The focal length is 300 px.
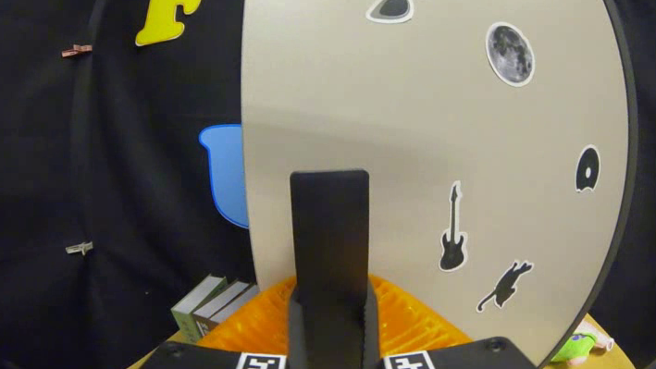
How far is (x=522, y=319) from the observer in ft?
0.634

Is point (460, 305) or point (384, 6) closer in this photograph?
point (384, 6)

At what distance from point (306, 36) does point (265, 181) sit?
0.097 meters

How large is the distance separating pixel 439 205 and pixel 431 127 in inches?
2.18

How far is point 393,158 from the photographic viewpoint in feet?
0.546

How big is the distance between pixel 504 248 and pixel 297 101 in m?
0.182

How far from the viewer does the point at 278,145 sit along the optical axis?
163 millimetres

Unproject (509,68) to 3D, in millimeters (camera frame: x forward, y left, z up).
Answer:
(153, -119, 81)

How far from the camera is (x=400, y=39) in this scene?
0.479 feet

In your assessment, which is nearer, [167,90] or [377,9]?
[377,9]

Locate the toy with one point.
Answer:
[575, 346]

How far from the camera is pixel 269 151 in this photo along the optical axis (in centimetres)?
16.3

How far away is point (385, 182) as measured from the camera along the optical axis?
170mm

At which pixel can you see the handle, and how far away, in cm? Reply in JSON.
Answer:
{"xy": [329, 247], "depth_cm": 13.2}

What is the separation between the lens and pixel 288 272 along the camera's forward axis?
0.179 meters

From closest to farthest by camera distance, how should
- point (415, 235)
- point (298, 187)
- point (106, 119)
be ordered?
point (298, 187)
point (415, 235)
point (106, 119)

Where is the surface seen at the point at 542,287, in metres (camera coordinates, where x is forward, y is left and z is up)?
(0.190, -0.178, -0.107)

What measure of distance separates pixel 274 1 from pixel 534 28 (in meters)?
0.181

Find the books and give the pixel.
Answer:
(213,302)

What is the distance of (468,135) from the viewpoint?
0.164 metres

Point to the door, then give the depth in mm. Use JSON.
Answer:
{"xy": [430, 107], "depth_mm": 158}
